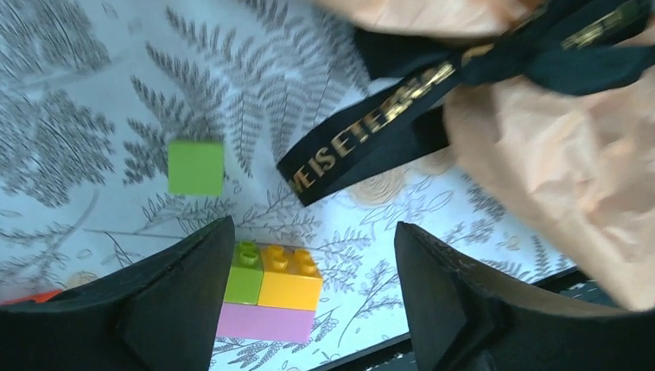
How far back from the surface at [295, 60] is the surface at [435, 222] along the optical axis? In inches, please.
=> ~1.7 inches
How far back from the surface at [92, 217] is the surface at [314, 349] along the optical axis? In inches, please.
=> ~1.9 inches
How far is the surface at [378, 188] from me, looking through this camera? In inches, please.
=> ~8.9 inches
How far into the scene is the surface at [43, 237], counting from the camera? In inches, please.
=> ~7.3 inches
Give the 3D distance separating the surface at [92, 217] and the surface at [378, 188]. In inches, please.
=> ~6.2 inches
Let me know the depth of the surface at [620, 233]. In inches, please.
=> ~7.4 inches
